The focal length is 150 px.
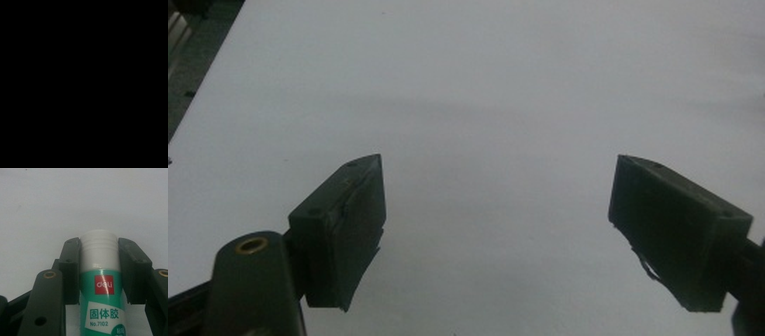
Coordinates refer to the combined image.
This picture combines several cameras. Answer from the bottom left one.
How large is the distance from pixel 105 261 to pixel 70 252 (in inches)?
0.82

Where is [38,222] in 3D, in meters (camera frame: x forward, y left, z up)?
(0.142, 0.042, 0.027)

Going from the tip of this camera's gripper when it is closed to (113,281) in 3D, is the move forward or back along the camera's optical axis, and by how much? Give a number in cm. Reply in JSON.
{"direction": "back", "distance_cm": 2.8}

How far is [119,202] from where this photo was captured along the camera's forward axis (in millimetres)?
153

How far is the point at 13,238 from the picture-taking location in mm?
134

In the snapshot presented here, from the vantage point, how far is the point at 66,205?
152 millimetres

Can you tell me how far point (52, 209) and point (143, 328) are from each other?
0.13 meters

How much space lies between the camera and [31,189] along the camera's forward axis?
0.535 ft

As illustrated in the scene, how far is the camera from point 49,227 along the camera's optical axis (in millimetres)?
139

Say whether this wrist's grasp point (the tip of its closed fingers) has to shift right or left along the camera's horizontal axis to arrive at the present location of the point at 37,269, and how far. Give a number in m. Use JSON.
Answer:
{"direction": "left", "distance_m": 0.048}

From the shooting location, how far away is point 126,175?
17.2 centimetres

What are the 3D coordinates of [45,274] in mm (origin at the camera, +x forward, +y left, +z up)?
(73, 18, -11)

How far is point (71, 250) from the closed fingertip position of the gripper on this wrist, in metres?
0.03

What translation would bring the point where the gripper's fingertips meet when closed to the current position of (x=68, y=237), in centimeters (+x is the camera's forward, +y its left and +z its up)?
(2.2, 2.5, 1.9)

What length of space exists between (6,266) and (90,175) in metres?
0.13

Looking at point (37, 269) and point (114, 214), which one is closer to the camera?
point (37, 269)

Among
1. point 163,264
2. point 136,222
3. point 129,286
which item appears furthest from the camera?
point 136,222

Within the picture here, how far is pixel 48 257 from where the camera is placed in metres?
0.12

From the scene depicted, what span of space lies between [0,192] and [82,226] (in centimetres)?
9.9

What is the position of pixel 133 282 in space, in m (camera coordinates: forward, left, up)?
(0.076, -0.025, -0.015)

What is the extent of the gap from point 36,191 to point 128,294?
14.0cm

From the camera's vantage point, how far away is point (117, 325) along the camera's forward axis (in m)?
0.07

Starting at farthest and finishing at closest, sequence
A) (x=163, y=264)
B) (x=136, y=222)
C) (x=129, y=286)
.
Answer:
(x=136, y=222)
(x=163, y=264)
(x=129, y=286)

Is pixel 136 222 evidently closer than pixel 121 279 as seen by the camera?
No

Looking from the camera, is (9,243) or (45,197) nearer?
(9,243)

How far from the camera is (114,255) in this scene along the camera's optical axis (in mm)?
92

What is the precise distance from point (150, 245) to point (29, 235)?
105 mm
